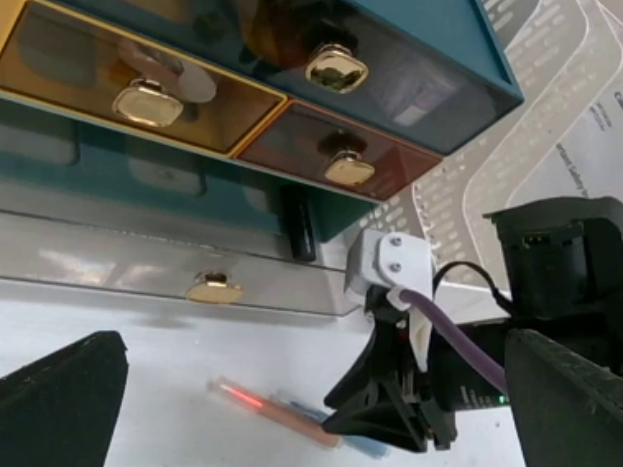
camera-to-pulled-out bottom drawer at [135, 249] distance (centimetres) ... 39.6
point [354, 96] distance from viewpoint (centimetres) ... 43.4
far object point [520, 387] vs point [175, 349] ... point [175, 349]
